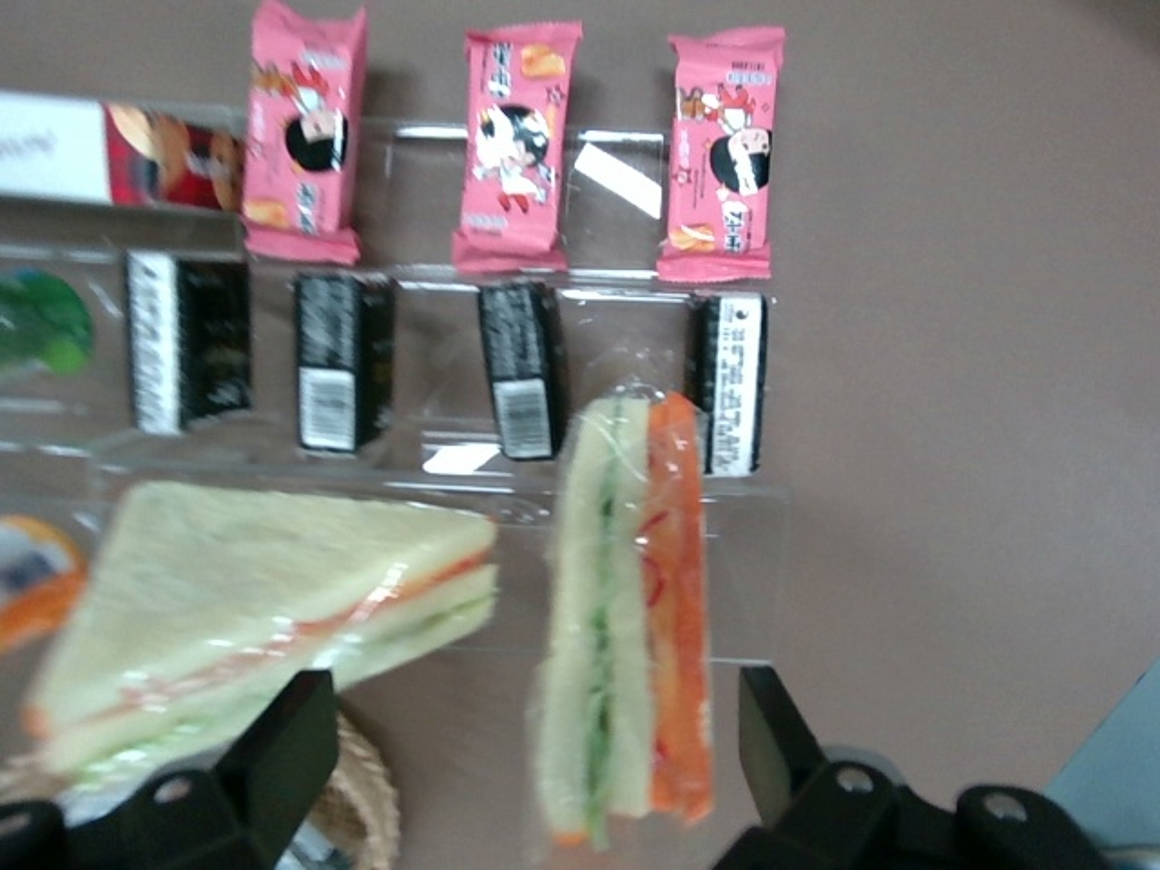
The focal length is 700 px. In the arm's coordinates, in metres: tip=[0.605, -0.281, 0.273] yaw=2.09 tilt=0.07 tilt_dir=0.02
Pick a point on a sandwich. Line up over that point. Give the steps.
Sandwich: at (223, 589)
Going straight down, the gripper lands at: (568, 546)
Gap right in the image ≈ -0.112 m
Gap up in the image ≈ -0.008 m
Image right, in the arm's axes = (cos(yaw), sin(yaw)) = (cos(2.09), sin(2.09)) = (-0.496, 0.868)
Image up, in the arm's axes = (-sin(yaw), cos(yaw)) = (-0.868, -0.496)
Move = gap right × image right + gap up × image up = -0.112 × (-0.496, 0.868) + (-0.008) × (-0.868, -0.496) = (0.062, -0.093) m
Target = tip + move = (0.605, -0.281) + (0.062, -0.093) = (0.667, -0.374) m
Distance to move = √(0.062² + (-0.093)²) = 0.112 m
Already lined up (within 0.02 m)? 0.112 ≥ 0.02, so no
